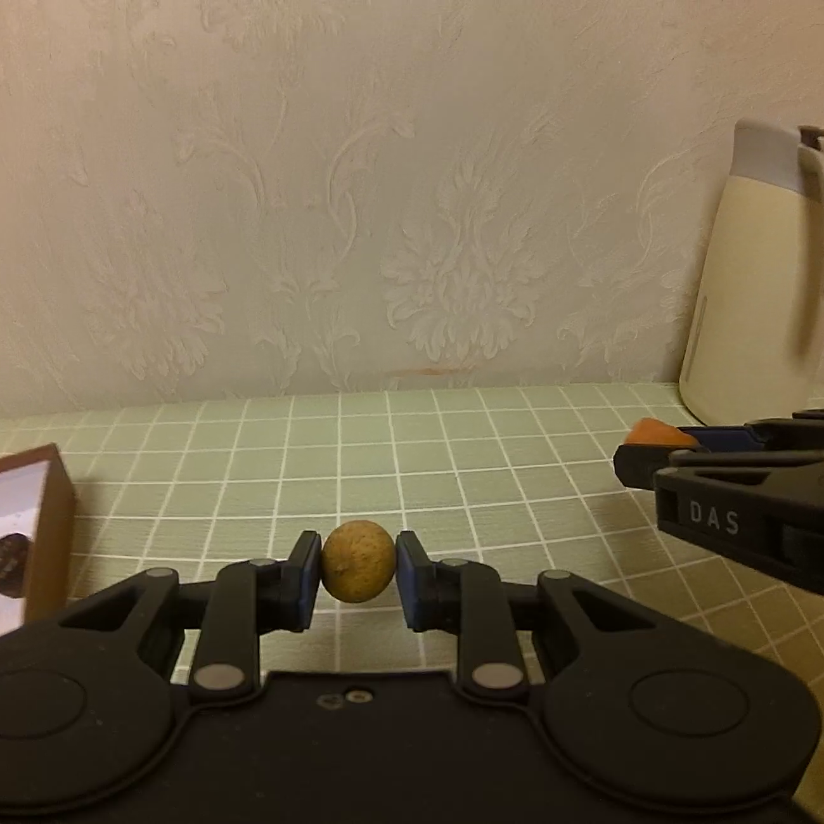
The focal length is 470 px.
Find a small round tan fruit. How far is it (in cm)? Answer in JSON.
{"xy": [357, 569], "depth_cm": 13.9}
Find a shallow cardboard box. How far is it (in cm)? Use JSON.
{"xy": [55, 527], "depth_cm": 22.7}
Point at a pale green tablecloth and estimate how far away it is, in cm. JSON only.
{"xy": [372, 457], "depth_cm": 32.0}
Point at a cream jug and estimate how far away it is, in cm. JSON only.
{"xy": [752, 286], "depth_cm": 25.5}
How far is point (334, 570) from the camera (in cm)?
14.0
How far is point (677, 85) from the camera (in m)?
0.26
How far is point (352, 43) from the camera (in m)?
0.26
